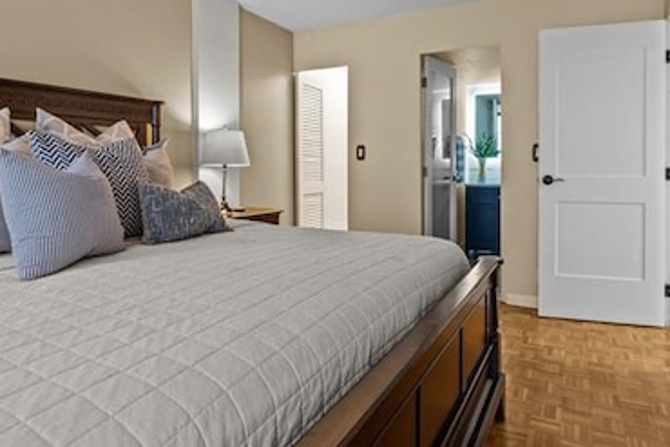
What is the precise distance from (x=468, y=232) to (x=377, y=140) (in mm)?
1742

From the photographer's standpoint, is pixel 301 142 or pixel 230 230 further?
pixel 301 142

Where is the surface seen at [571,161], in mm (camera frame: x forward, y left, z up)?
(3313, -1628, 431)

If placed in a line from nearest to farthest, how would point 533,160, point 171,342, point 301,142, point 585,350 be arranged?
1. point 171,342
2. point 585,350
3. point 533,160
4. point 301,142

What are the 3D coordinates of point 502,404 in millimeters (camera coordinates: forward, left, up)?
(2117, -696, -737)

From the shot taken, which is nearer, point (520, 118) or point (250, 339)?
point (250, 339)

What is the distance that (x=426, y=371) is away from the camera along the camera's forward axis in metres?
1.30

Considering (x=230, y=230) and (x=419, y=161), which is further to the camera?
(x=419, y=161)

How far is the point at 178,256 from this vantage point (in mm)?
1638

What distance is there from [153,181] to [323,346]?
158 centimetres

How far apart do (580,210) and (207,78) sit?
278cm

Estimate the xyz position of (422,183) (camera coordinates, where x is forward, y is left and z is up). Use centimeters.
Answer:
(419, -76, 35)

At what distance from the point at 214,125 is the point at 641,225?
9.85ft

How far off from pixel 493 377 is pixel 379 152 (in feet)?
8.51

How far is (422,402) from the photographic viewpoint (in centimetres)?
132

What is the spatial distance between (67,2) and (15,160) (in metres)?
1.61

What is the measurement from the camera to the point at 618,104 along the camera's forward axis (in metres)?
3.12

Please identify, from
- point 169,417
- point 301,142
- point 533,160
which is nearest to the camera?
point 169,417

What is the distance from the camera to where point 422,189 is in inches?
165

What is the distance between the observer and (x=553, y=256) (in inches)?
136

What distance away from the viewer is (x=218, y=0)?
3.55 meters

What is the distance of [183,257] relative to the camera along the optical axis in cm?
160

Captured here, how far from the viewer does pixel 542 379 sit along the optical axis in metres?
2.51
